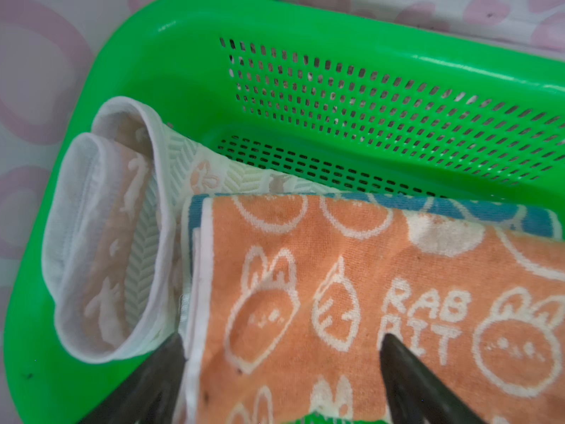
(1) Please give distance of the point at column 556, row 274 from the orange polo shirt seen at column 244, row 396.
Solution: I'd need a view that shows the orange polo shirt, and this one doesn't.
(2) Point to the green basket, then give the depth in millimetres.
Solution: column 390, row 55, 133 mm
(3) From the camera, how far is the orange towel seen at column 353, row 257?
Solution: It's about 162 mm away.
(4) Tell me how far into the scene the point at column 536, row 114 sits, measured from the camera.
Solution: Around 136 mm.
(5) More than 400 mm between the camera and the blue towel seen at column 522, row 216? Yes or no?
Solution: No
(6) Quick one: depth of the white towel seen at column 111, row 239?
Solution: About 138 mm.
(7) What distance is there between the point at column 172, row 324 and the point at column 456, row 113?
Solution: Close to 218 mm.
